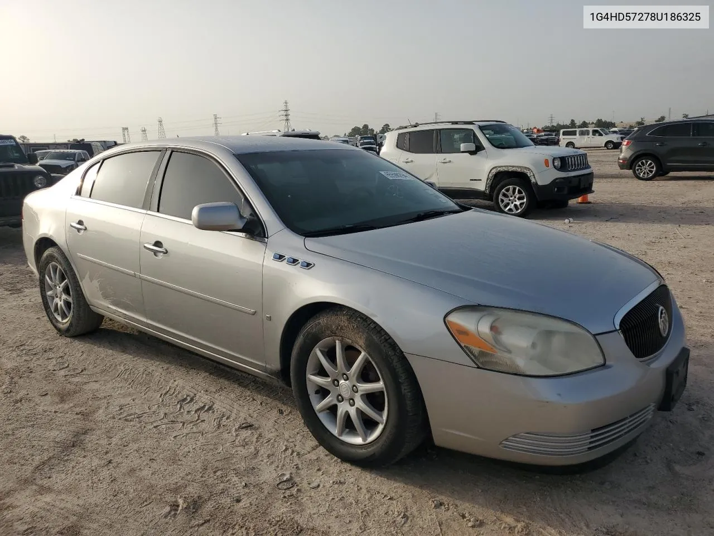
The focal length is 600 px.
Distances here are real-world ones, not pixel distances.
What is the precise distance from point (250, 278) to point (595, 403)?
1831mm

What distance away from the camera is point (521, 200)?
1122 cm

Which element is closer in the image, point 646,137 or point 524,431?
point 524,431

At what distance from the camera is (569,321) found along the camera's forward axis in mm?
2527

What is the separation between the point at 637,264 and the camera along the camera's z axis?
3.34 metres

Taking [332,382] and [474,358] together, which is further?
[332,382]

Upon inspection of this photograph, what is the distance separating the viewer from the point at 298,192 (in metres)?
3.62

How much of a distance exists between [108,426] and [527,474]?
234 cm

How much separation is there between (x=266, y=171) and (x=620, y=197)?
12.6 meters

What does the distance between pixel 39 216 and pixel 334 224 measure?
3006mm

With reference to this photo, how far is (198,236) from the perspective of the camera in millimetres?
3592

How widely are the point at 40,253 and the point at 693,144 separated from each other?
1674 centimetres

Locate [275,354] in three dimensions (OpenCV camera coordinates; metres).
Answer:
(-0.44, 0.47, 3.26)

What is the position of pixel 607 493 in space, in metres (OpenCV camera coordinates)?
(1.13, 1.01, 2.71)

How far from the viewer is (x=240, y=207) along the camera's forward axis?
138 inches

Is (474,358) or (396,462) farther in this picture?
(396,462)

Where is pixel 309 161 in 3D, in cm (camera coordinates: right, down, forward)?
(-31, -70, 396)

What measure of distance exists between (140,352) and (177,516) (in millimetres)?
2238

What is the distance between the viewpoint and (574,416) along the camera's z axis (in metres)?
2.41

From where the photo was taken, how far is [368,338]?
9.02 feet

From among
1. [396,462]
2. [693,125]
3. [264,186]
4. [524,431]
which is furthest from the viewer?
[693,125]

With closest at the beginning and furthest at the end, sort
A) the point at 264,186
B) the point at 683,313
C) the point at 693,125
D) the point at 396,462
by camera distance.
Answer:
the point at 396,462 → the point at 264,186 → the point at 683,313 → the point at 693,125

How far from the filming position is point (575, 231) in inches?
374
